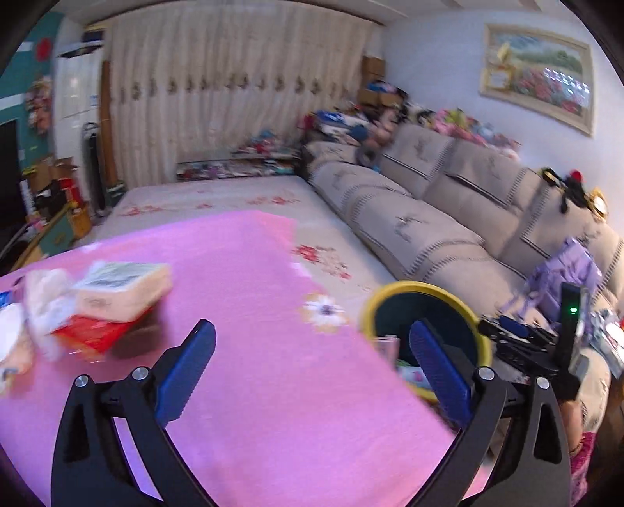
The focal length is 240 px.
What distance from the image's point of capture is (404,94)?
190.5cm

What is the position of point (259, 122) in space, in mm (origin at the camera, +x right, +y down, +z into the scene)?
(-563, -1512, 2367)

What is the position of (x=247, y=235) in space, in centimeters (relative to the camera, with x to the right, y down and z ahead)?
(-9.8, -3.4, 37.0)

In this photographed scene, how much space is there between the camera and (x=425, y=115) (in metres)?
1.674

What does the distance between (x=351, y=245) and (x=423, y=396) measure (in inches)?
46.79

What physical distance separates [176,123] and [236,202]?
1407mm

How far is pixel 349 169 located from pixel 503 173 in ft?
3.698

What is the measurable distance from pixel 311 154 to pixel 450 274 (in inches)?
65.93

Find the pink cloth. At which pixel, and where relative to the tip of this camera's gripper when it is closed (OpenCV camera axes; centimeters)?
(254, 351), offset (-5.6, 6.1, 9.5)

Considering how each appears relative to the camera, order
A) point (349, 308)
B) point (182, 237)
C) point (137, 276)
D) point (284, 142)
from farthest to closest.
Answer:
point (284, 142) → point (349, 308) → point (182, 237) → point (137, 276)

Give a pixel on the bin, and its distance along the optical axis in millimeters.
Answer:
(413, 289), 419 millimeters

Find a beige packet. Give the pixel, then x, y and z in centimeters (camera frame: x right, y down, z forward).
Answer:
(125, 291), at (-16.8, 3.1, 17.0)

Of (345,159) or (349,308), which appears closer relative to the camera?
(349,308)

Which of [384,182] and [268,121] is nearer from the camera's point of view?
[384,182]

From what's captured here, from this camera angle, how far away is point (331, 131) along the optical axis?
6.662 ft

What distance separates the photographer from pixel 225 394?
18.1 cm

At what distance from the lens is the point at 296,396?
0.192 meters

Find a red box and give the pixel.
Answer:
[92, 335]

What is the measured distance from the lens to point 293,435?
16.0cm

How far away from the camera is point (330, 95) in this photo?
2.344 metres

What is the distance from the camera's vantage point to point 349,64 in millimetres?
2121
